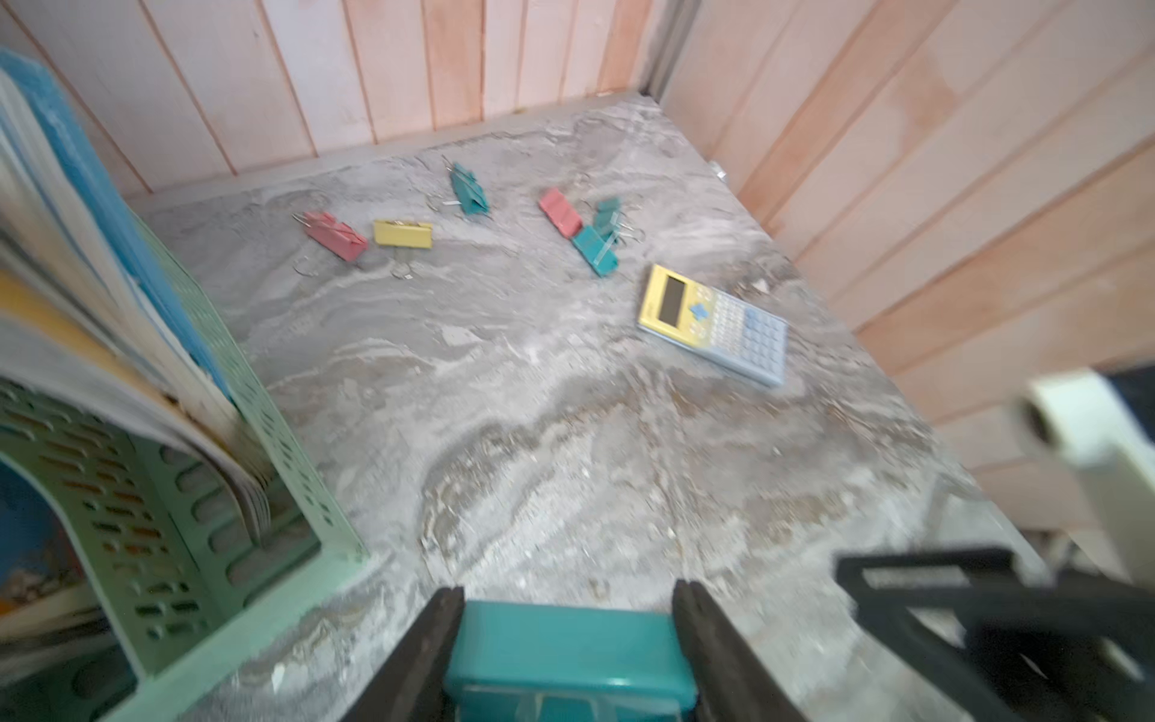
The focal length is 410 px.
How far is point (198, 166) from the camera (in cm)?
38.1
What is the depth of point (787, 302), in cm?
48.5
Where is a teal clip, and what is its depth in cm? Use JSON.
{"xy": [568, 657], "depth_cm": 6.6}
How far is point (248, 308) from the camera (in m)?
0.333
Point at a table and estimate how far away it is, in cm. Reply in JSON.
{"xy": [499, 406], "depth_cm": 35.0}
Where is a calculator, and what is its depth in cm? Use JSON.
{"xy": [711, 325], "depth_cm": 42.2}
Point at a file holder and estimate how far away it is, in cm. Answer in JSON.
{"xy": [207, 561], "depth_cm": 25.9}
